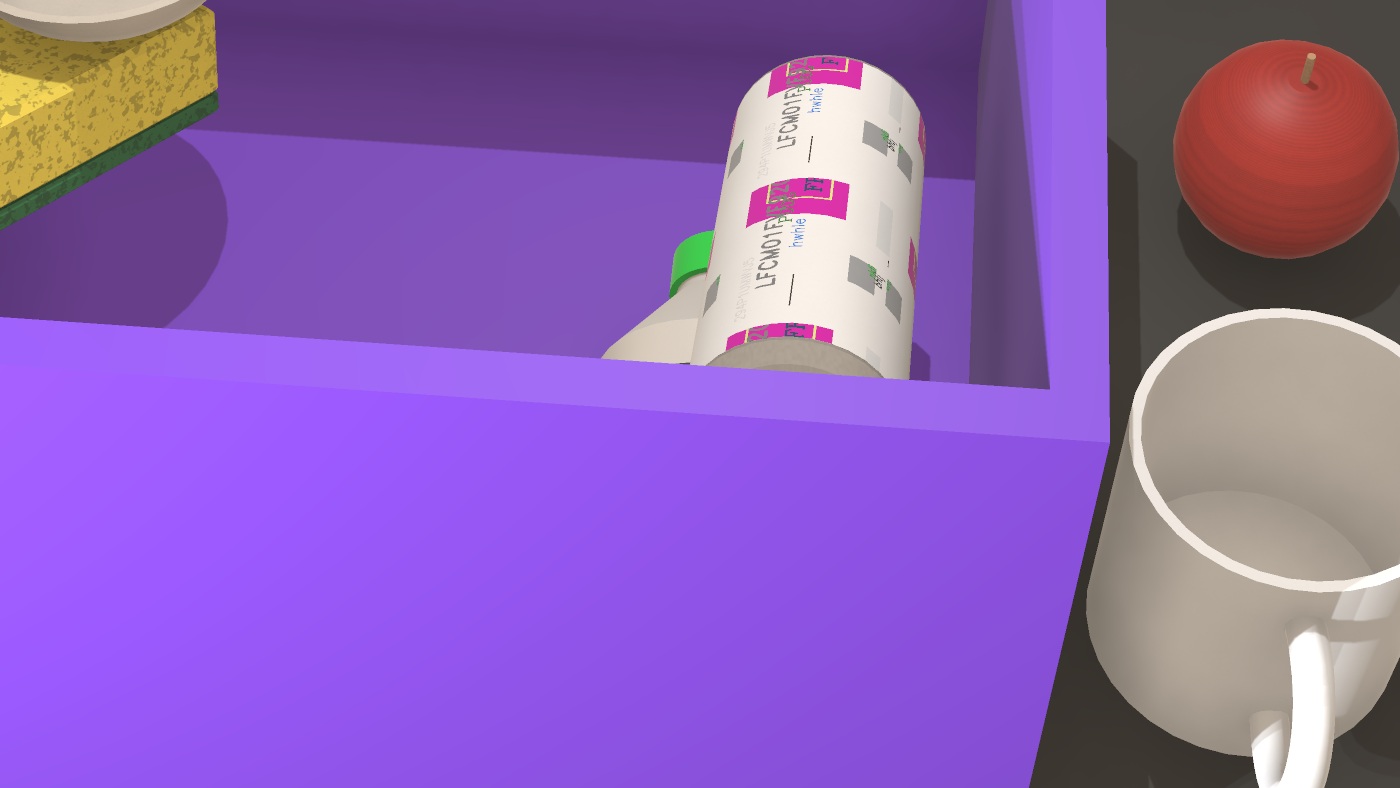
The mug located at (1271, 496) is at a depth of 0.71 metres.
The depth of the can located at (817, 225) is 0.61 metres.
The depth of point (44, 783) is 0.61 metres.
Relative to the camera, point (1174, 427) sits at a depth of 0.67 metres.
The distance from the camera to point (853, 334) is 0.59 metres.
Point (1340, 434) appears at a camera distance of 0.67 metres.
